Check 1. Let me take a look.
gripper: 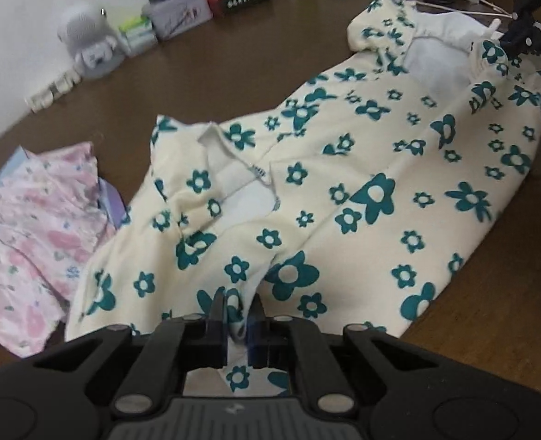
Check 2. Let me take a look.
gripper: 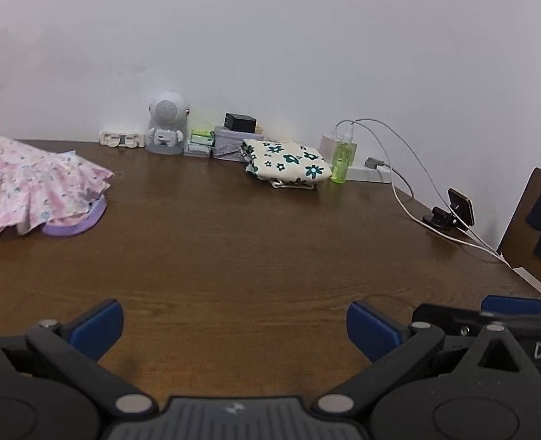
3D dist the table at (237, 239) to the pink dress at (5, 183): 278 millimeters
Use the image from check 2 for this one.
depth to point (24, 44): 553 millimeters
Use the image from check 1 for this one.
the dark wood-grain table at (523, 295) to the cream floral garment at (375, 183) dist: 117 millimeters
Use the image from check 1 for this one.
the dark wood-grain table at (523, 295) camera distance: 162 millimeters
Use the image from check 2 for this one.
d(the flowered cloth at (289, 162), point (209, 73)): 295 millimeters
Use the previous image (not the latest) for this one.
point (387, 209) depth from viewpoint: 194 millimeters
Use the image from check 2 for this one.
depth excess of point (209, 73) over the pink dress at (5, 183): 396 millimeters
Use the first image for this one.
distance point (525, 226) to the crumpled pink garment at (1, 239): 386 millimeters
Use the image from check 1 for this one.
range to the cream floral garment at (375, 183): 200 millimeters
